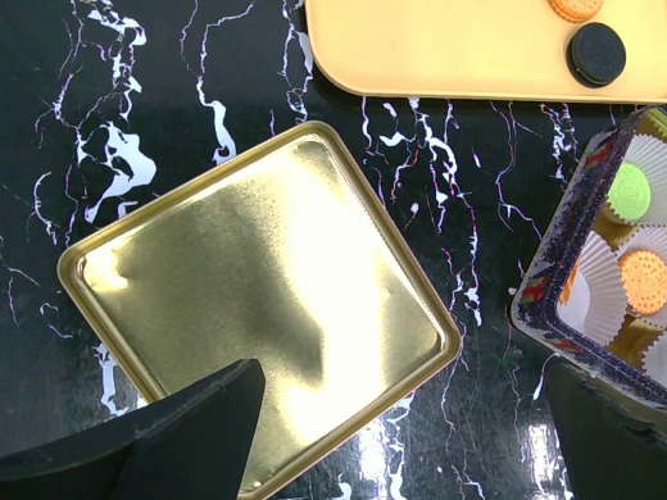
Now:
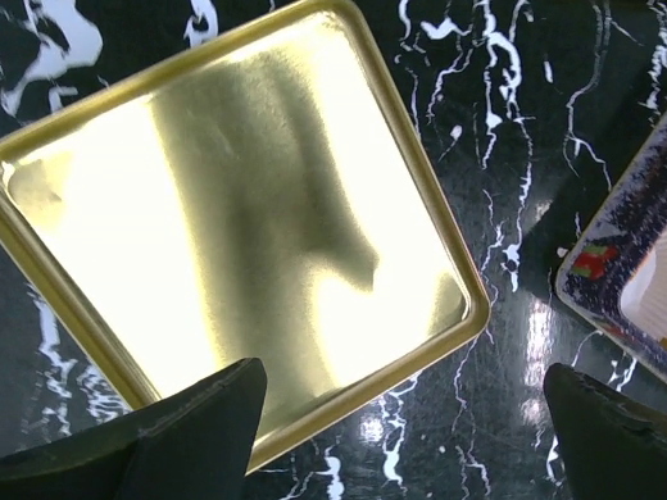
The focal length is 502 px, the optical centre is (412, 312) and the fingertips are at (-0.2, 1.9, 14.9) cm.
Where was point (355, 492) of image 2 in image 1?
out of view
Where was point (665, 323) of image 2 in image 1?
[605, 335]
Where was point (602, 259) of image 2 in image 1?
[540, 286]
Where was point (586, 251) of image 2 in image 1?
[529, 285]
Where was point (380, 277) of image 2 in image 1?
[367, 321]
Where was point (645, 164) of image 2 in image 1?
[562, 216]
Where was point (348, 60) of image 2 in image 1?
[329, 166]
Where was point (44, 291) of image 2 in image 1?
[111, 349]
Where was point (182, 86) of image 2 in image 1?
[209, 193]
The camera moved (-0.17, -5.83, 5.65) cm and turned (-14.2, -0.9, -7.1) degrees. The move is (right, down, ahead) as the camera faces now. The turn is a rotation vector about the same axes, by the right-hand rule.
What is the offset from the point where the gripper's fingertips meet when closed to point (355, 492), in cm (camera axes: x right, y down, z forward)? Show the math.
In image 1: out of view, so can't triangulate
Estimated depth ~ 28.3 cm
Right of the camera = (x - centre x) * depth / focal length = (355 - 412) * 28.3 / 502 = -3.2 cm
Down from the camera = (y - centre y) * depth / focal length = (492 - 312) * 28.3 / 502 = 10.1 cm
From the fingertips = (right, down, depth) - fingertips = (-3.2, 10.1, 28.3) - (-0.2, 1.9, 14.9) = (-3.0, 8.2, 13.4) cm
Between the fingers? no
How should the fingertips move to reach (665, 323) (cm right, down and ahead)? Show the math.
In image 1: (605, 335)
Lens distortion: small
With the camera's turn undone = (605, 335) rotated by (14.2, 0.9, 7.1) degrees = (620, 234)
Disparity in y = 234 - 323 = -89 px
Pixels from centre = 234 - 312 = -78 px
Depth = (focal length * move down - pixels from centre * move ahead) / disparity = (502 * (-5.83) - (-78) * 5.65) / (-89) = (-2926.66 - (-440.7)) / (-89) = -2485.96 / (-89) = 27.9 cm
Right of the camera = (x - centre x) * depth / focal length = (665 - 412) * 27.9 / 502 = 14.1 cm
Down from the camera = (y - centre y) * depth / focal length = (323 - 312) * 27.9 / 502 = 0.6 cm
From the fingertips = (right, down, depth) - fingertips = (14.1, 0.6, 27.9) - (-0.2, 1.9, 14.9) = (14.3, -1.3, 13.0) cm
Between the fingers? no
